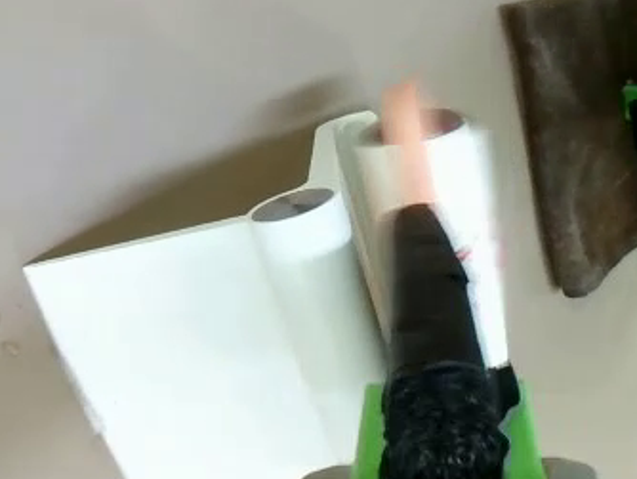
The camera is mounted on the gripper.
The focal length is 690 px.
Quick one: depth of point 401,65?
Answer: About 29.3 centimeters.
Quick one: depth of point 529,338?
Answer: About 36.5 centimeters.
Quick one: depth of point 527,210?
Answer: About 35.1 centimeters.
